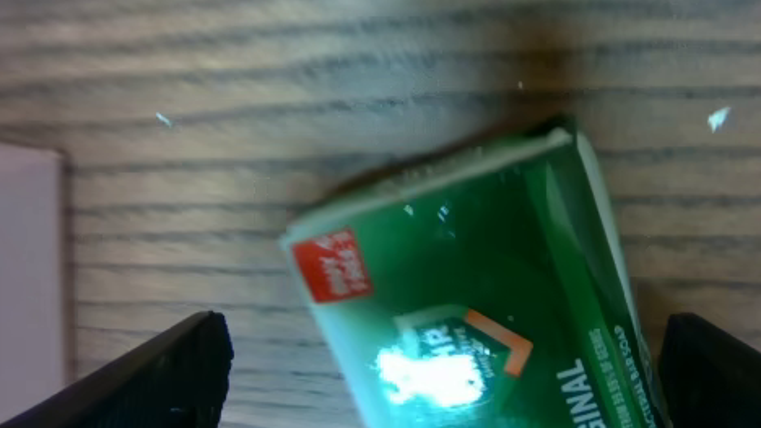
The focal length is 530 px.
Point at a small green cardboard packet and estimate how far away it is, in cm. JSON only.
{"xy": [457, 269], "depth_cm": 8.4}
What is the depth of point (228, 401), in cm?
12.8
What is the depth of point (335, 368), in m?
0.123
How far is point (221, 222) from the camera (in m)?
0.117
